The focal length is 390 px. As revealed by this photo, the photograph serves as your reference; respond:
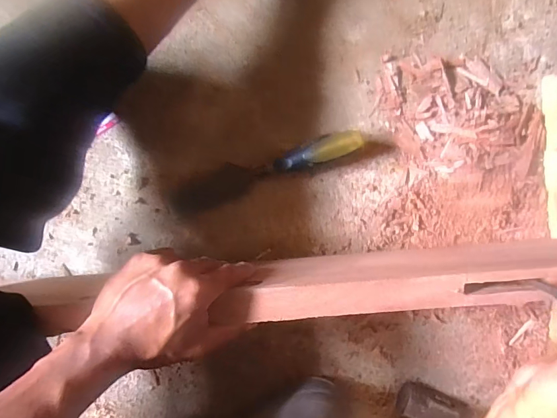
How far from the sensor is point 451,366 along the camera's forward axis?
0.492 m

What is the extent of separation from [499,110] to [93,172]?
19.29 inches

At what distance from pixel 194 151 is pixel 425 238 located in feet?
0.976

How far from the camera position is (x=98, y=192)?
48.2 cm

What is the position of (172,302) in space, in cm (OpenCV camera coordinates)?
(-8.4, 7.4, 31.0)

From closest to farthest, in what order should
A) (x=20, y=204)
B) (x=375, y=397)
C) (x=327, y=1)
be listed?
(x=20, y=204), (x=327, y=1), (x=375, y=397)

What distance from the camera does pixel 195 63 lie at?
1.521 feet

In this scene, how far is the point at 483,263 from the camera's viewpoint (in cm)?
37.0

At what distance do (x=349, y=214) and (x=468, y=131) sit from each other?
16.6cm

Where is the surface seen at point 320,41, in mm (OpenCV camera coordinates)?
(49, -197, 460)

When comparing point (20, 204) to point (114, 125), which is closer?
point (20, 204)

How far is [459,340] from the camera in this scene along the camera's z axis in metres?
0.488

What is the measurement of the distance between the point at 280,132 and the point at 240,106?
2.22 inches

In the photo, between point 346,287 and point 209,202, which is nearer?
point 346,287

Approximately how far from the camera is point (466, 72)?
0.457 m

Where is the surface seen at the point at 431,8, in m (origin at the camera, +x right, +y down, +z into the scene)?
(0.179, -0.234, 0.457)

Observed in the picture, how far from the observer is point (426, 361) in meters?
0.491

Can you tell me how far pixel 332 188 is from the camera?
1.554 ft

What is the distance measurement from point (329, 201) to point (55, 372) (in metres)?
0.320

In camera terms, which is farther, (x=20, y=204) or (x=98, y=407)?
(x=98, y=407)

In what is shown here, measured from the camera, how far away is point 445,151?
459mm

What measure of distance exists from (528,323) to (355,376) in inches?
8.67

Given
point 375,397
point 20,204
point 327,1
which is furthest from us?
point 375,397
